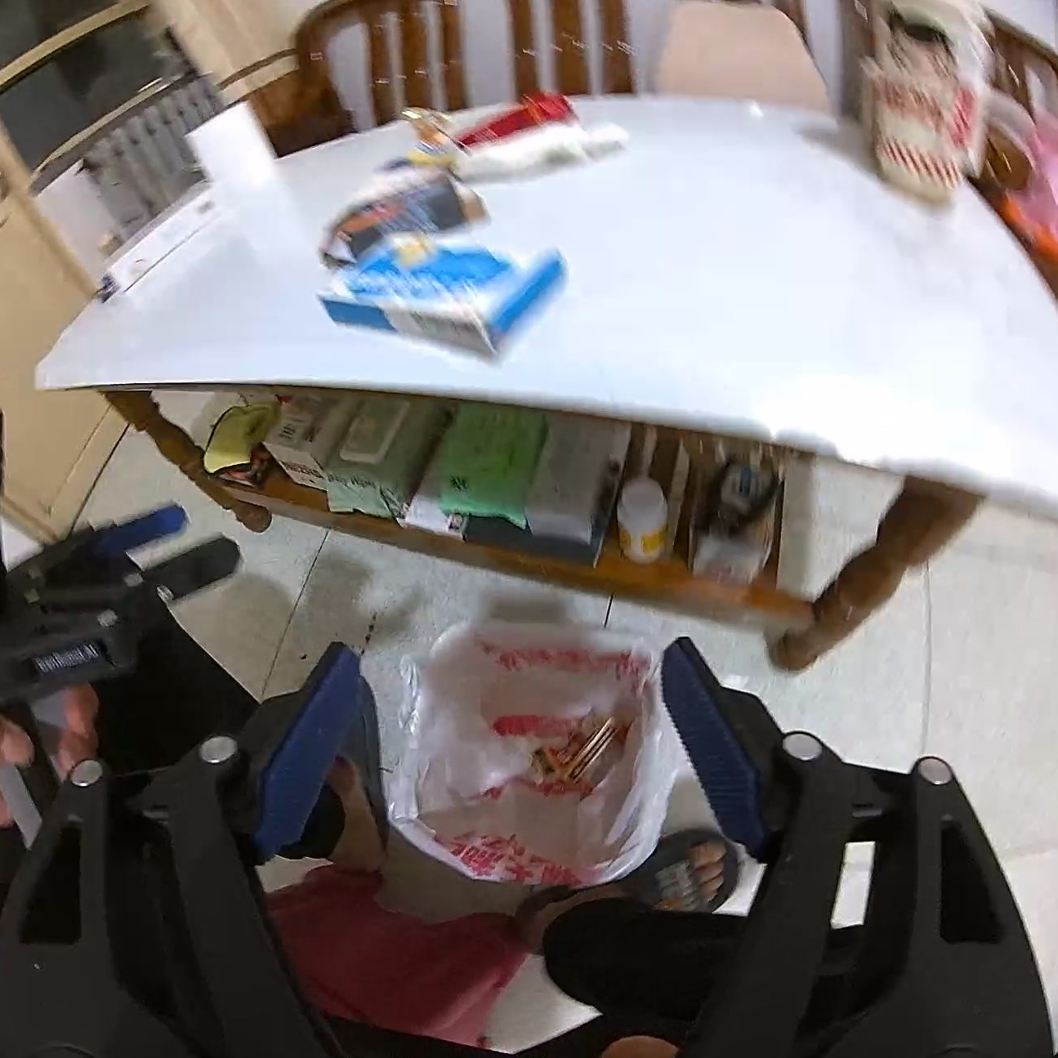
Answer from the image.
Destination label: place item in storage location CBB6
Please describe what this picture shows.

The picture shows a gripper's view of a table with several packages on top, a shelf of stored items beneath it, and a plastic-lined bin on the tiled floor in front.

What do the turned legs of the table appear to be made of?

They appear to be made of wood.

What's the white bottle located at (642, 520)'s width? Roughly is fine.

5 centimetres

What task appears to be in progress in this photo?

Someone appears to be using hand-held grippers to clear items into a lined bin.

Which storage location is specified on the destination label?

Location CBB6

